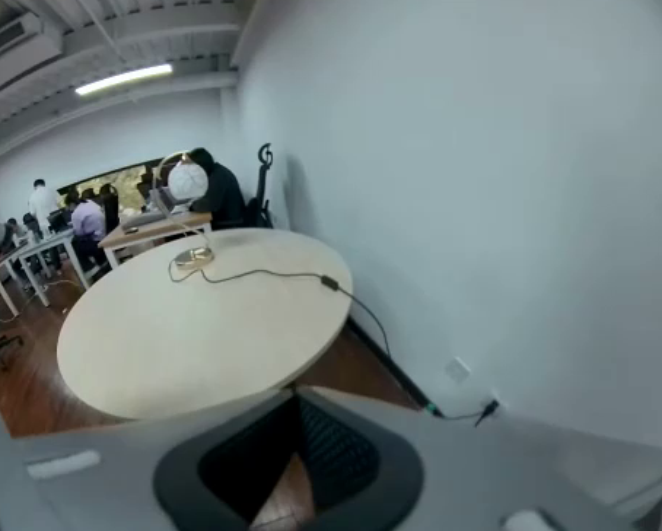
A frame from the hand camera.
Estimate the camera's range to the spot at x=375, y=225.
106.4 cm
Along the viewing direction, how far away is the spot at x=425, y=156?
75.0 cm
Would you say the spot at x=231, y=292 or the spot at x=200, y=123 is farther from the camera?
The spot at x=200, y=123
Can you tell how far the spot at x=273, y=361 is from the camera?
36.9 cm
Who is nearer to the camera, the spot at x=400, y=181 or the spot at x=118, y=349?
The spot at x=118, y=349
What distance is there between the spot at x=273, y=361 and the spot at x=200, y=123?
410.9 cm
